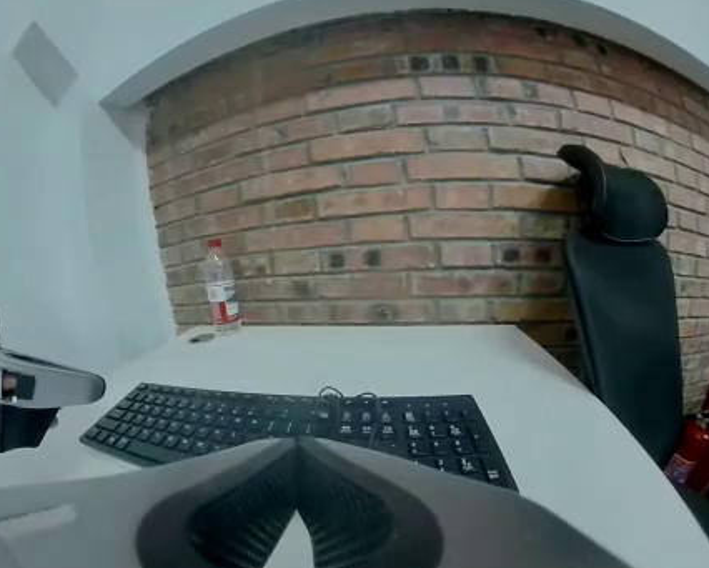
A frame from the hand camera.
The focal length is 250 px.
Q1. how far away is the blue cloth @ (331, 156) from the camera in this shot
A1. I don't see a blue cloth.

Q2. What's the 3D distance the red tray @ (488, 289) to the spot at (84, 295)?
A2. I don't see the red tray anywhere in the frame.

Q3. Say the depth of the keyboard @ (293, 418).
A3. Its depth is about 22.2cm.

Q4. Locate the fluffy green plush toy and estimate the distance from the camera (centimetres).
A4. No fluffy green plush toy in view, so I can't say.

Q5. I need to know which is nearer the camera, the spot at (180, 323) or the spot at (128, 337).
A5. The closer one is the spot at (128, 337).

